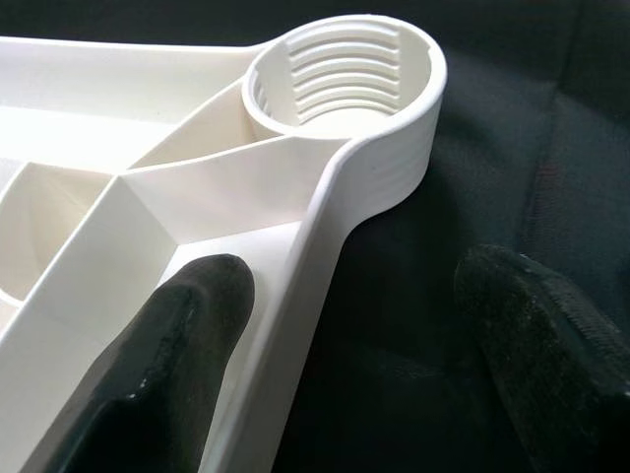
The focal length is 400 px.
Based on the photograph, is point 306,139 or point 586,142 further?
point 586,142

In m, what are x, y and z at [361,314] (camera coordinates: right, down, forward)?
(0.011, 0.021, 0.107)

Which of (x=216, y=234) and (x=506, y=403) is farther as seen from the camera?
(x=216, y=234)

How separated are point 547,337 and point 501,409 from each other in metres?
0.03

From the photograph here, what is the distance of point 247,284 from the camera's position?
4.10 inches

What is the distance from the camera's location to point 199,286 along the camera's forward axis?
8.0 cm

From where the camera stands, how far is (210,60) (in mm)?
140

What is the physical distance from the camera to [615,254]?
0.10 meters

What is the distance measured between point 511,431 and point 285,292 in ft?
0.20

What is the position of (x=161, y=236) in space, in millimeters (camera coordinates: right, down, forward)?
(-49, 0, 124)

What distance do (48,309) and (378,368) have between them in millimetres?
75

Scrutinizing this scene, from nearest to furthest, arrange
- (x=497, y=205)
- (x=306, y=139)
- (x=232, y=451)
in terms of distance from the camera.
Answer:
(x=232, y=451), (x=306, y=139), (x=497, y=205)

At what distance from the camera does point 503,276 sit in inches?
3.05

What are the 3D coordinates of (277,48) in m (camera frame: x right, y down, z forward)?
(-0.012, -0.056, 0.119)

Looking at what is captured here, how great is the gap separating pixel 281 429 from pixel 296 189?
0.193ft

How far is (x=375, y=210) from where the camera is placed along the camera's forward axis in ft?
0.38

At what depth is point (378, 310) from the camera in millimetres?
107

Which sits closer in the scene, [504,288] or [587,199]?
[504,288]

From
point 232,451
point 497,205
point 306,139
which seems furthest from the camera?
point 497,205

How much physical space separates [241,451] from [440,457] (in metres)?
0.05

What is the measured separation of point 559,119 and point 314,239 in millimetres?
104

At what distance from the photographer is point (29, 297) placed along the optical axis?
98 mm

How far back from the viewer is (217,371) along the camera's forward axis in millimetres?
78
